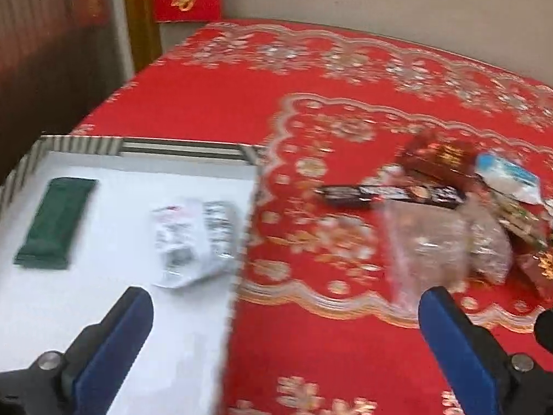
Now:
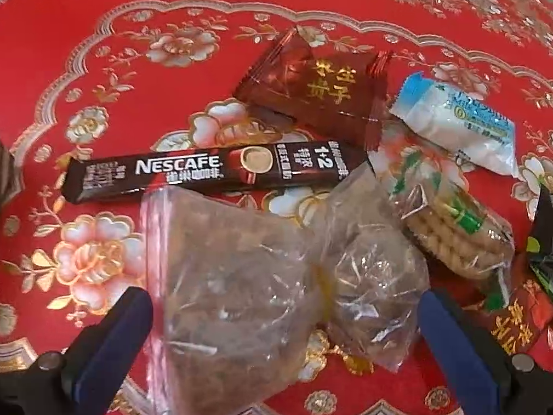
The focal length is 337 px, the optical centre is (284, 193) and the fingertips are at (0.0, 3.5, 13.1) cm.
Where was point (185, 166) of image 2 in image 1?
[388, 192]
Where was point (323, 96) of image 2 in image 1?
[449, 162]
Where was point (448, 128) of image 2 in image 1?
[505, 180]
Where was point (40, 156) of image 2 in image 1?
[282, 180]
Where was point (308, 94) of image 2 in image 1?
[441, 161]
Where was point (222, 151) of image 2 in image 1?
[404, 187]
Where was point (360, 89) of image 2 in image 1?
[463, 159]
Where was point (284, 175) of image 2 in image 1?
[436, 200]
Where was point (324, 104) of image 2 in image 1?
[449, 167]
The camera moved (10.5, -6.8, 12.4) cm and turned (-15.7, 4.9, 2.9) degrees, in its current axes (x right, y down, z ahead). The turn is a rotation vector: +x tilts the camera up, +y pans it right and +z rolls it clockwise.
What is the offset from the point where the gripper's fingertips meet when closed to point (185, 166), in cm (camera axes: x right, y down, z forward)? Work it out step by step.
In image 1: (388, 192)
Lens distortion: small
Corrected for the turn = (388, 192) rotated by (15.7, -4.9, -2.9) degrees = (358, 94)
Shift in x = 358 − 185 = 173 px
Pixels from centre = 358 − 284 = 74 px
Depth = (focal length × move right − pixels from centre × move ahead) / shift = (337 × 10.5 − 74 × 12.4) / 173 = (3538.5 − 917.6) / 173 = 2620.9 / 173 = 15.1 cm
Right of the camera ≈ -4.6 cm
Down from the camera ≈ -1.3 cm
From the fingertips = (right, down, depth) − fingertips = (-4.6, -1.3, 15.1) − (0.0, 3.5, 13.1) = (-4.6, -4.8, 2.0) cm
Is that point where the fingertips would close? no
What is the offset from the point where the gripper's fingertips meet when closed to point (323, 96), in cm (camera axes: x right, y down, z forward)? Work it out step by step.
In image 1: (449, 162)
Lens distortion: too large to triangulate
Depth ≈ 15.1 cm
Right of the camera ≈ 1.8 cm
Down from the camera ≈ -4.5 cm
From the fingertips = (right, down, depth) − fingertips = (1.8, -4.5, 15.1) − (0.0, 3.5, 13.1) = (1.8, -8.0, 2.0) cm
Is that point where the fingertips would close? no
